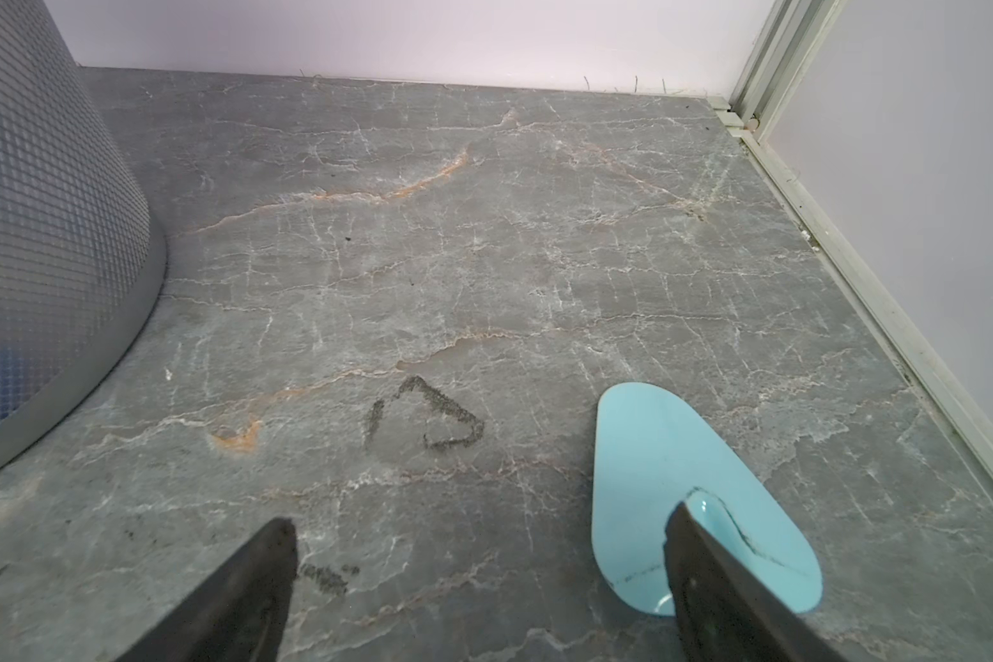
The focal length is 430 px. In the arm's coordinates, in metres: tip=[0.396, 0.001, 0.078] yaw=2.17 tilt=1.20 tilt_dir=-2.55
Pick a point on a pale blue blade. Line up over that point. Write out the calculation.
Pale blue blade: pixel (662, 462)
Spot straight below the gripper: (470, 603)
Error right in the picture ≈ 0.071 m
Error up in the picture ≈ 0.039 m
Picture right, in the arm's axes = (cos(yaw), sin(yaw)) = (cos(2.17), sin(2.17)) = (-0.564, 0.826)
Picture up, in the arm's axes = (-sin(yaw), cos(yaw)) = (-0.826, -0.564)
Move = error right · picture right + error up · picture up = 0.071 · (-0.564, 0.826) + 0.039 · (-0.826, -0.564) = (-0.072, 0.037) m
Goal = tip + move = (0.396, 0.001) + (-0.072, 0.037) = (0.324, 0.038) m
Distance to move = √((-0.072)² + 0.037²) = 0.081 m
Lined up before moving (within 0.02 m)? 0.081 ≥ 0.02, so no
